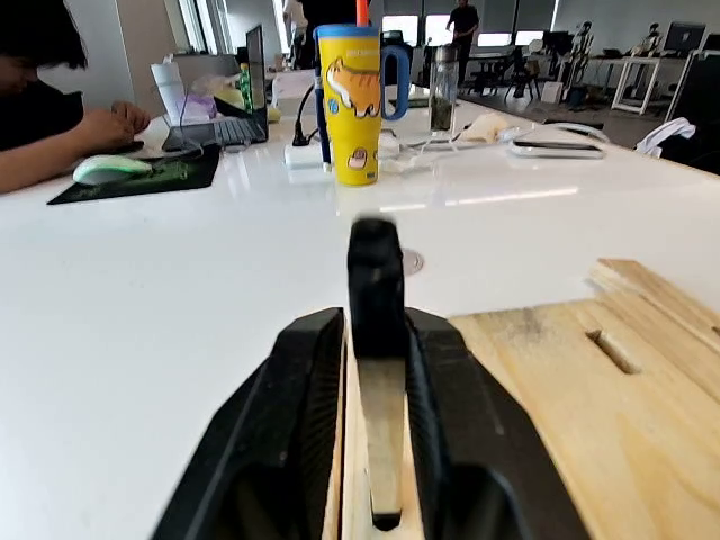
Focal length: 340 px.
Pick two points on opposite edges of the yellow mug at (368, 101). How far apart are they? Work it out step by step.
True size ~ 13.5 cm
Opposite edges: (324, 107), (408, 96)
Size in the image = sqrt((408 - 324)**2 + (107 - 96)**2) = 85 px
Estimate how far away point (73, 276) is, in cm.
33.8
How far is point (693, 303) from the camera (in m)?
0.24
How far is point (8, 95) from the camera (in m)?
0.67
